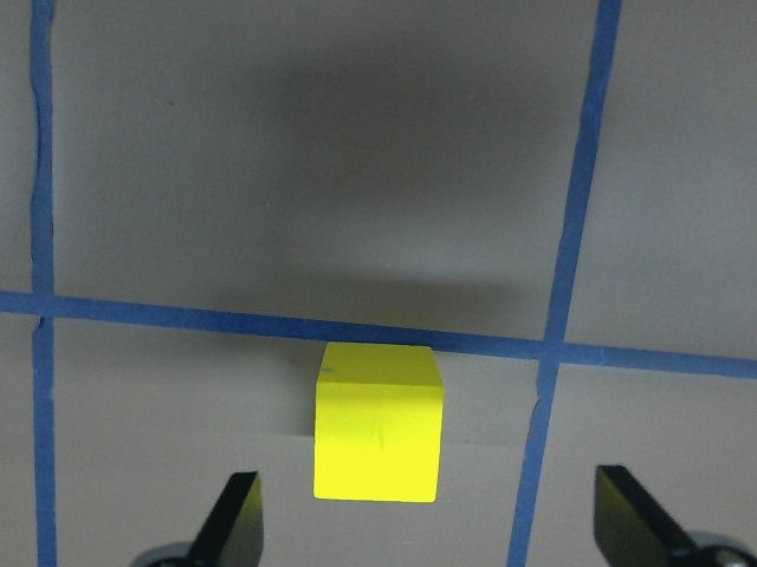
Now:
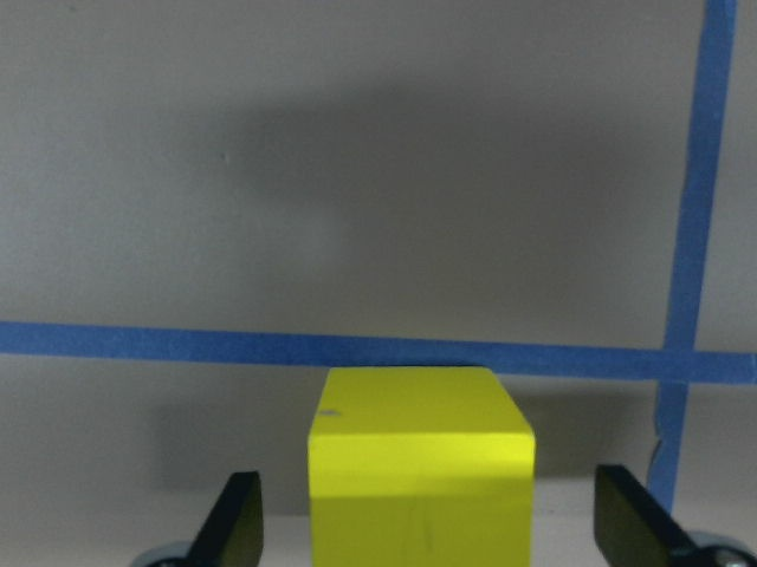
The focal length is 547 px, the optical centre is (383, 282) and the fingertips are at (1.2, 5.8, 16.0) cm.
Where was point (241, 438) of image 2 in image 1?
[270, 386]
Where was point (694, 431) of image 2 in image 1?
[562, 395]
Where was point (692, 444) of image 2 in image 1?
[560, 403]
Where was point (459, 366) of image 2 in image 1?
[411, 345]
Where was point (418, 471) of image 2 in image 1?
[378, 405]
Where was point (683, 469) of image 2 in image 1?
[553, 419]
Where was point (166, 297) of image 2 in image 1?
[222, 289]
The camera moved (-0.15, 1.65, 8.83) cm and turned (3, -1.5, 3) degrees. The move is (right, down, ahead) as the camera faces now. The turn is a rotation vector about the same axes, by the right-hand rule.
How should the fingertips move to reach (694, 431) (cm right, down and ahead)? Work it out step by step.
In image 1: (562, 395)
Lens distortion: small
With the camera's turn undone = (562, 395) rotated by (-3, 1.5, -3) degrees = (587, 416)
Disparity in x = 587 - 694 = -107 px
Pixels from centre = 587 - 383 = 204 px
Depth = (focal length × move right - pixels from centre × move ahead) / disparity = (547 × (-0.15) - 204 × 8.83) / (-107) = (-82.05 - 1801.32) / (-107) = -1883.37 / (-107) = 17.6 cm
Right of the camera = (x - centre x) × depth / focal length = (694 - 383) × 17.6 / 547 = 10.0 cm
Down from the camera = (y - centre y) × depth / focal length = (431 - 282) × 17.6 / 547 = 4.8 cm
Offset = (right, down, depth) - fingertips = (10.0, 4.8, 17.6) - (1.2, 5.8, 16.0) = (8.8, -1.0, 1.6) cm
Would the fingertips close on that exact spot? no
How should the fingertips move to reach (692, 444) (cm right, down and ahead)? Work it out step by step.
In image 1: (560, 403)
Lens distortion: small
With the camera's turn undone = (560, 403) rotated by (-3, 1.5, -3) degrees = (585, 425)
Disparity in x = 585 - 692 = -107 px
Pixels from centre = 585 - 383 = 202 px
Depth = (focal length × move right - pixels from centre × move ahead) / disparity = (547 × (-0.15) - 202 × 8.83) / (-107) = (-82.05 - 1783.66) / (-107) = -1865.71 / (-107) = 17.4 cm
Right of the camera = (x - centre x) × depth / focal length = (692 - 383) × 17.4 / 547 = 9.8 cm
Down from the camera = (y - centre y) × depth / focal length = (444 - 282) × 17.4 / 547 = 5.2 cm
Offset = (right, down, depth) - fingertips = (9.8, 5.2, 17.4) - (1.2, 5.8, 16.0) = (8.6, -0.6, 1.4) cm
Would the fingertips close on that exact spot? no
